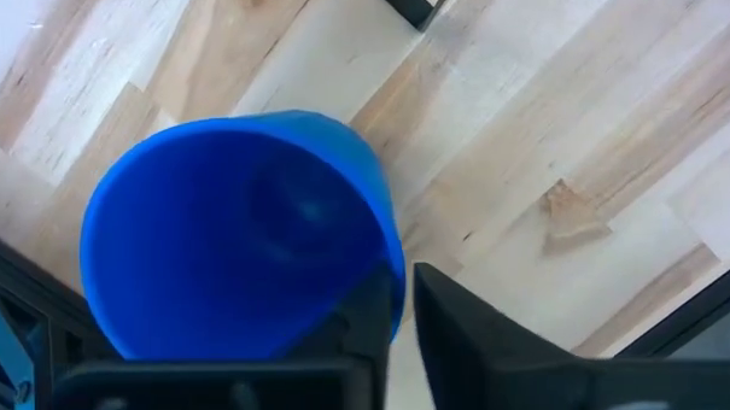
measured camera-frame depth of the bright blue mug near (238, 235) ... 0.175 m
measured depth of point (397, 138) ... 0.187 m
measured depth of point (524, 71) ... 0.176 m
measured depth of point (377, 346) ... 0.061 m
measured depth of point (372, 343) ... 0.062 m
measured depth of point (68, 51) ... 0.176 m
